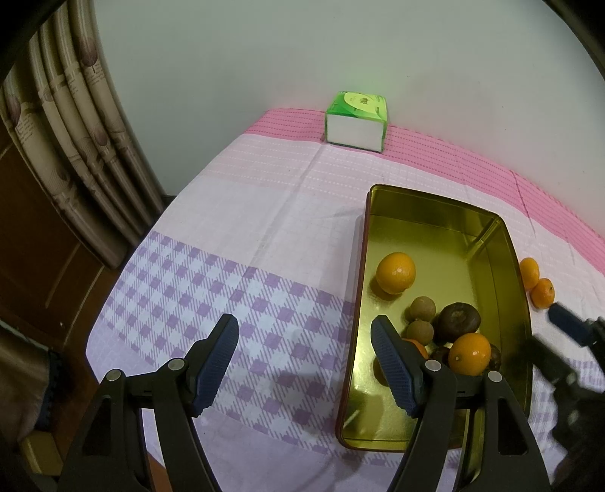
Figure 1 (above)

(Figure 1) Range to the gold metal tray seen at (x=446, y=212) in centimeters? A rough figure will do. 22 cm
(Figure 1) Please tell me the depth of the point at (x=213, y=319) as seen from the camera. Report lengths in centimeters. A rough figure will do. 20 cm
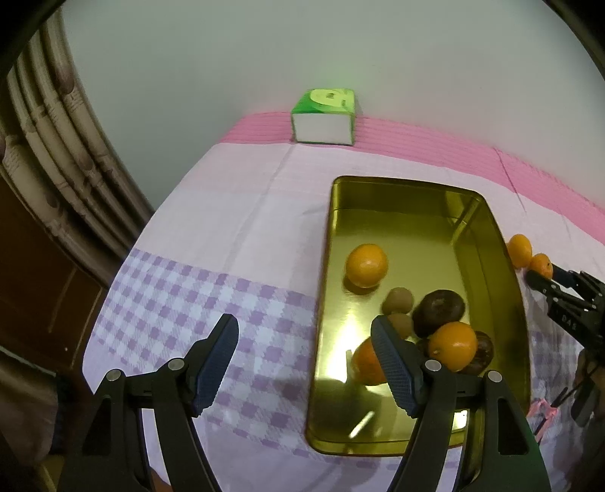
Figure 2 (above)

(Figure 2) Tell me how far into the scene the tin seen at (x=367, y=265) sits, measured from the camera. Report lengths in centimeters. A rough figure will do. 18 cm
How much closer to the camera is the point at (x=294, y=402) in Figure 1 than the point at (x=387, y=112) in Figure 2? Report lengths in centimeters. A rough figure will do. 21 cm
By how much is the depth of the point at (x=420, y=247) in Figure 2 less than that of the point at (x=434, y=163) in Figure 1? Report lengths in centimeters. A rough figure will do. 10 cm
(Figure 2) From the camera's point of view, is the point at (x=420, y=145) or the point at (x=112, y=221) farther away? the point at (x=112, y=221)
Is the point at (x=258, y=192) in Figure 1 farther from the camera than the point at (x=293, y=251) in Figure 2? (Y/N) Y
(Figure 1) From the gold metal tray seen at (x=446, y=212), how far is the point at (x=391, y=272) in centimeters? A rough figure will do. 11 cm
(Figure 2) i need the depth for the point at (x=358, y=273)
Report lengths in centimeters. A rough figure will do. 18 cm
